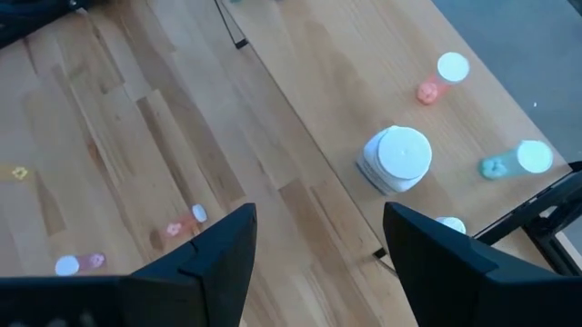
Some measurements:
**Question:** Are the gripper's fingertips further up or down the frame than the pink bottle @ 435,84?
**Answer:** Down.

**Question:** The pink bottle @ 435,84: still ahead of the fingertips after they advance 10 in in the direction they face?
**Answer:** Nope.

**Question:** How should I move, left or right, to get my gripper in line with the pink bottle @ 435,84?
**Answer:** right

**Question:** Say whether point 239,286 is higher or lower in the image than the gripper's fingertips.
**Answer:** Lower.

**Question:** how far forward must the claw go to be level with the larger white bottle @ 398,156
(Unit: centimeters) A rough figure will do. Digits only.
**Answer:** 11

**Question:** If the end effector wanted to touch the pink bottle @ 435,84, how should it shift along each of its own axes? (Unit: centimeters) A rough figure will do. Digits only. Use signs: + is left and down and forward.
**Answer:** [-12, -3, 19]

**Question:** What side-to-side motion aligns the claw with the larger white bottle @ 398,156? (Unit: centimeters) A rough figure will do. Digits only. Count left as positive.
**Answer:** -6

